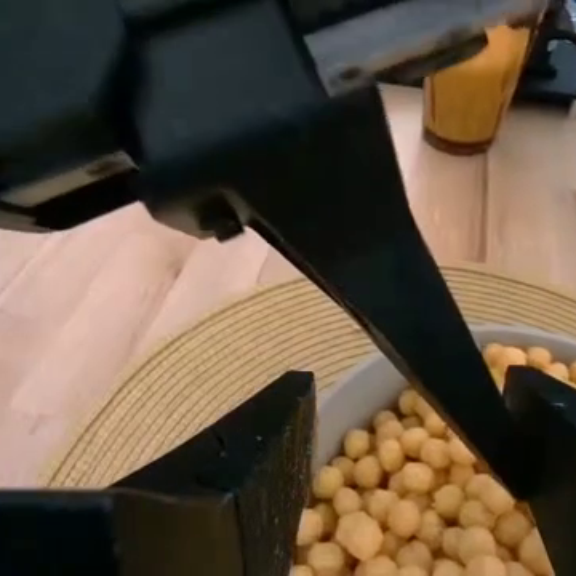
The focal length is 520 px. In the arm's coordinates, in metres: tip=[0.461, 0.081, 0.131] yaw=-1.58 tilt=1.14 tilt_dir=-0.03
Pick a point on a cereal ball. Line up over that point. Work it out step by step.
Cereal ball: at (360, 535)
Spot straight below the gripper: (383, 522)
Error right in the picture ≈ -0.007 m
Error up in the picture ≈ -0.004 m
Picture right, in the arm's axes = (cos(yaw), sin(yaw)) = (cos(-1.58), sin(-1.58)) = (-0.009, -1.000)
Picture up, in the arm's axes = (-sin(yaw), cos(yaw)) = (1.000, -0.009)
Move = error right * picture right + error up * picture up = -0.007 * (-0.009, -1.000) + (-0.004) * (1.000, -0.009) = (-0.004, 0.007) m
Goal = tip + move = (0.461, 0.081) + (-0.004, 0.007) = (0.457, 0.088) m
Distance to move = sqrt((-0.004)^2 + 0.007^2) = 0.008 m
Lined up before the move (within 0.02 m)? 0.008 < 0.02, so yes
